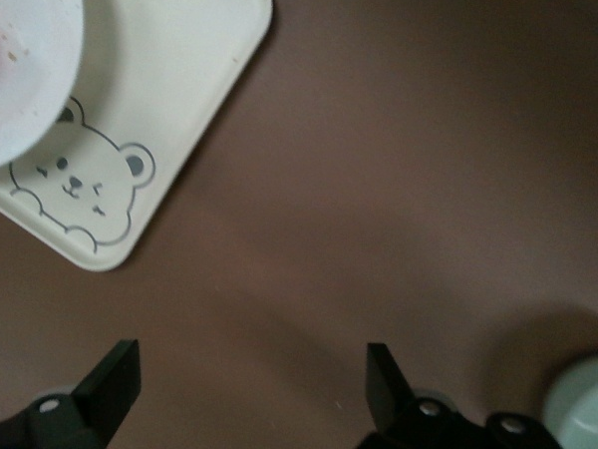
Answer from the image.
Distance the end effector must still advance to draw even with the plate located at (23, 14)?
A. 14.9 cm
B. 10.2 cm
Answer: A.
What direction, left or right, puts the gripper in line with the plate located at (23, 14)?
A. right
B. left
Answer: B.
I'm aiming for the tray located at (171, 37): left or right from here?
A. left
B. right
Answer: A.
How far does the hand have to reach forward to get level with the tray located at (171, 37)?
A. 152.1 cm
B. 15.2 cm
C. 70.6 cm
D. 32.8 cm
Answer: B.
